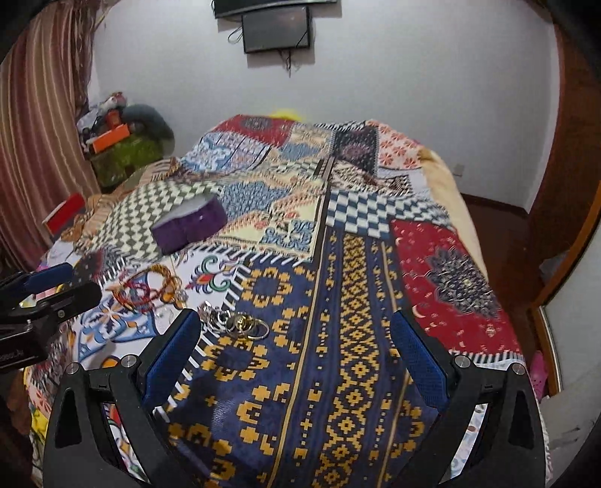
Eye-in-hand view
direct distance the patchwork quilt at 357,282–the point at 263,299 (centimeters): 8.9
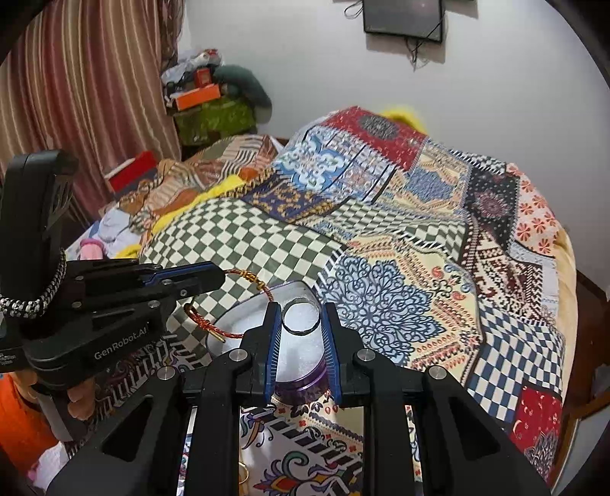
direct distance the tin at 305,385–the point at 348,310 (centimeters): 9.8
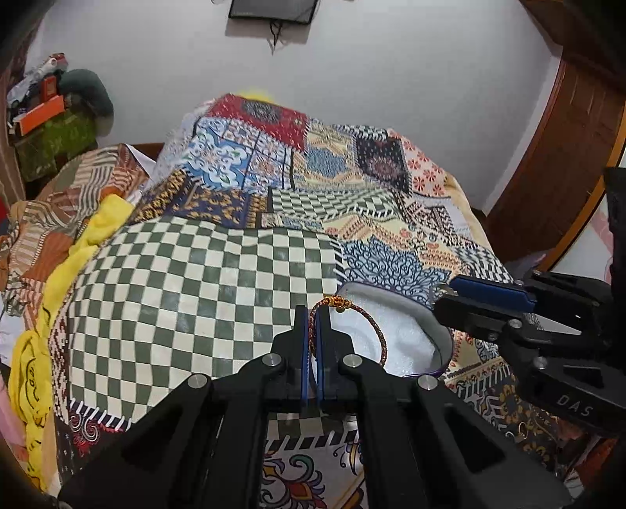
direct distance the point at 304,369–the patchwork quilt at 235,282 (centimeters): 12.5
